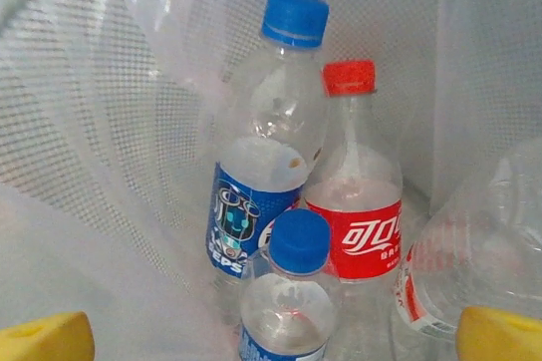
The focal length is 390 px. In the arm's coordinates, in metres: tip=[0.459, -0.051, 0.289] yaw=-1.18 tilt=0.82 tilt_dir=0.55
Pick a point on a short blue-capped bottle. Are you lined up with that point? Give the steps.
Short blue-capped bottle: at (285, 325)
Going straight down, the gripper lands at: (313, 328)
Error right in the image ≈ -0.014 m
Error up in the image ≈ 0.002 m
Image right, in the arm's axes = (cos(yaw), sin(yaw)) = (cos(-1.18), sin(-1.18)) = (0.381, -0.925)
Image up, in the arm's axes = (-sin(yaw), cos(yaw)) = (0.925, 0.381)
Move = error right × image right + error up × image up = -0.014 × (0.381, -0.925) + 0.002 × (0.925, 0.381) = (-0.003, 0.014) m
New position = tip + move = (0.459, -0.051) + (-0.003, 0.014) = (0.456, -0.037) m
Distance to move = √((-0.003)² + 0.014²) = 0.014 m
Lined up (within 0.02 m)? 0.014 < 0.02, so yes
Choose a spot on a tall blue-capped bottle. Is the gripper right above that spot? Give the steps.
Tall blue-capped bottle: at (268, 142)
Going straight down, the gripper lands at: (313, 328)
Error right in the image ≈ -0.016 m
Error up in the image ≈ 0.094 m
Image right, in the arm's axes = (cos(yaw), sin(yaw)) = (cos(-1.18), sin(-1.18)) = (0.381, -0.925)
Image up, in the arm's axes = (-sin(yaw), cos(yaw)) = (0.925, 0.381)
Move = error right × image right + error up × image up = -0.016 × (0.381, -0.925) + 0.094 × (0.925, 0.381) = (0.081, 0.051) m
New position = tip + move = (0.459, -0.051) + (0.081, 0.051) = (0.540, 0.000) m
Distance to move = √(0.081² + 0.051²) = 0.096 m
Lined up (within 0.02 m)? 0.096 ≥ 0.02, so no
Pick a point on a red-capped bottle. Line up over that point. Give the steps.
Red-capped bottle: at (352, 222)
Going straight down, the gripper lands at: (313, 328)
Error right in the image ≈ 0.025 m
Error up in the image ≈ 0.058 m
Image right, in the arm's axes = (cos(yaw), sin(yaw)) = (cos(-1.18), sin(-1.18)) = (0.381, -0.925)
Image up, in the arm's axes = (-sin(yaw), cos(yaw)) = (0.925, 0.381)
Move = error right × image right + error up × image up = 0.025 × (0.381, -0.925) + 0.058 × (0.925, 0.381) = (0.063, -0.001) m
New position = tip + move = (0.459, -0.051) + (0.063, -0.001) = (0.522, -0.052) m
Distance to move = √(0.063² + (-0.001)²) = 0.063 m
Already lined up (within 0.02 m)? 0.063 ≥ 0.02, so no
